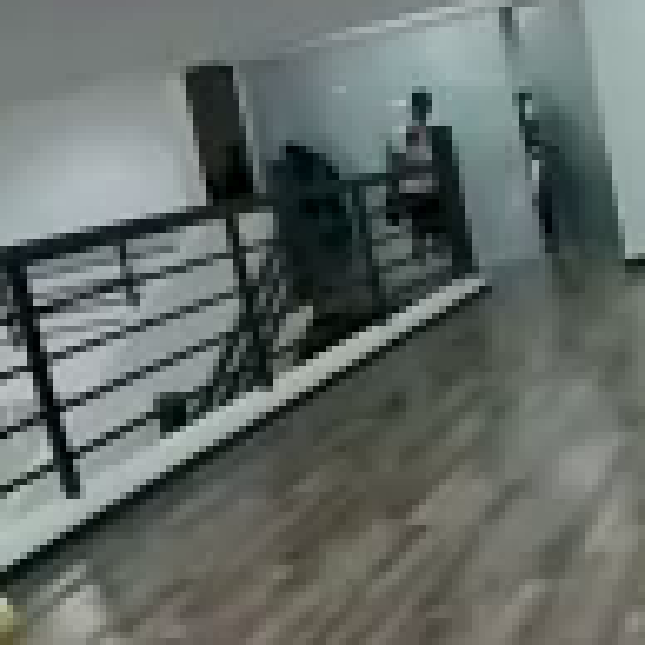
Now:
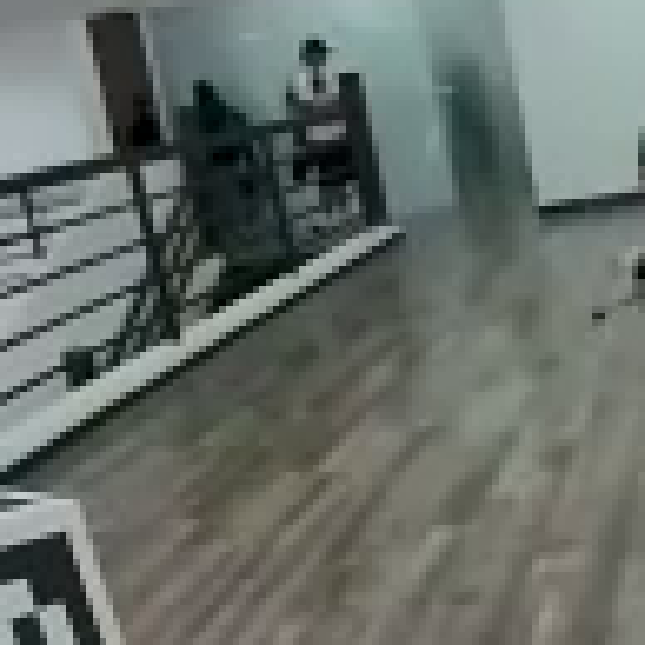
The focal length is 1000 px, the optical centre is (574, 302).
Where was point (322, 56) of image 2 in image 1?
[423, 109]
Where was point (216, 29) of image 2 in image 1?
[308, 82]
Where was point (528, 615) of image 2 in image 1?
out of view
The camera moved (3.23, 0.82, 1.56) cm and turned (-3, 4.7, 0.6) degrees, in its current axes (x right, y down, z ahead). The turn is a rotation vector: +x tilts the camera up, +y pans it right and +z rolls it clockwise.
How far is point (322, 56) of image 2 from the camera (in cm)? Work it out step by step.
Same point in image 1: (423, 109)
Lens distortion: too large to triangulate
Depth by eye ~ 486.2 cm
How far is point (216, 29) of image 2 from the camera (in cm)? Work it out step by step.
Same point in image 1: (308, 82)
Lens distortion: too large to triangulate
Depth by eye ~ 488.8 cm
